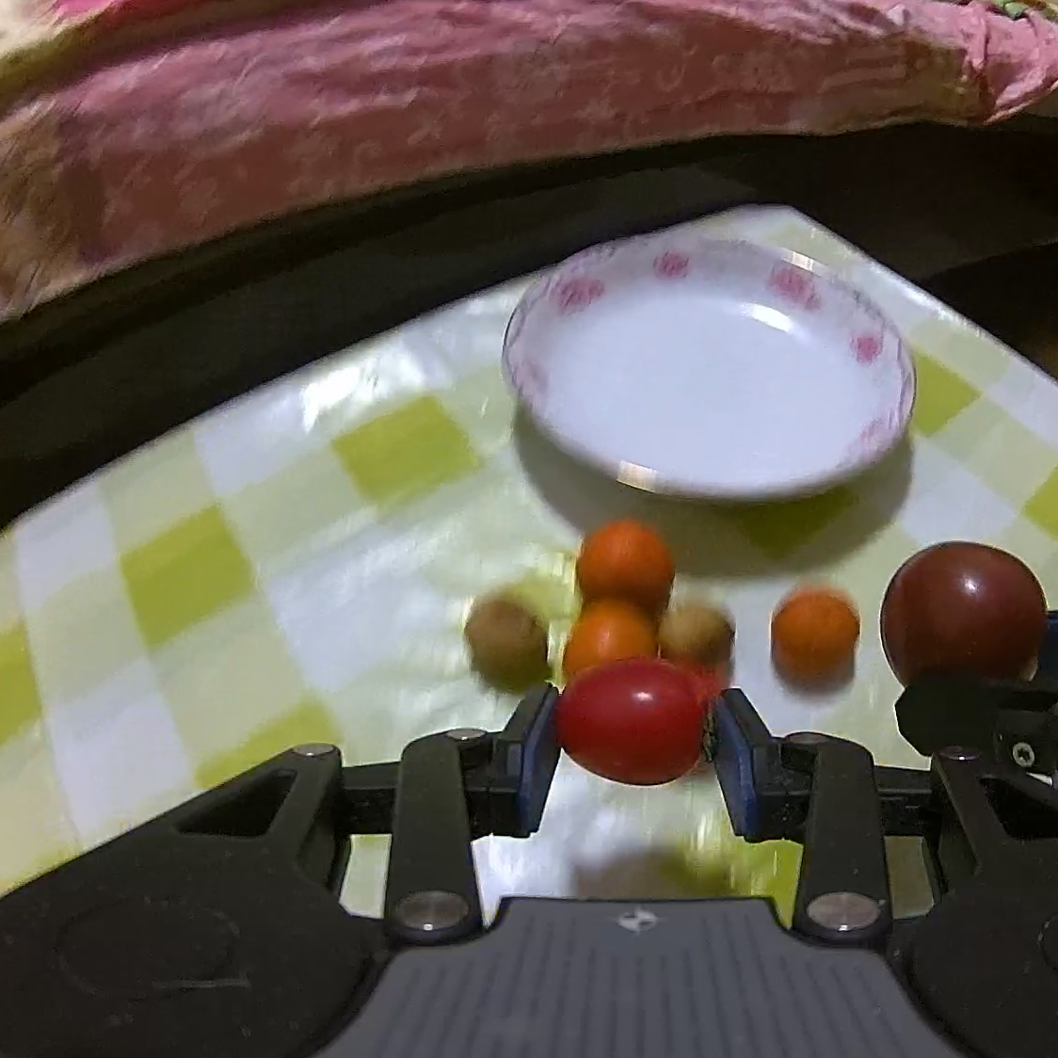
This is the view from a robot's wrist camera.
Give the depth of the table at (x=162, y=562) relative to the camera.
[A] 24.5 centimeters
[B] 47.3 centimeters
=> A
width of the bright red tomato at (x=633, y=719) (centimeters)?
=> 3.0 centimeters
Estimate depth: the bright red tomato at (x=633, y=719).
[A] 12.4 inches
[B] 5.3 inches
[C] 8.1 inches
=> B
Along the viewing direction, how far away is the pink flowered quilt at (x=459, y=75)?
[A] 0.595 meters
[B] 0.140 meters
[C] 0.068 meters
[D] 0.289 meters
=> D
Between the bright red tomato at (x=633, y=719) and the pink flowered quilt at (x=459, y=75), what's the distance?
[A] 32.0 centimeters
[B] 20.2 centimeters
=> A
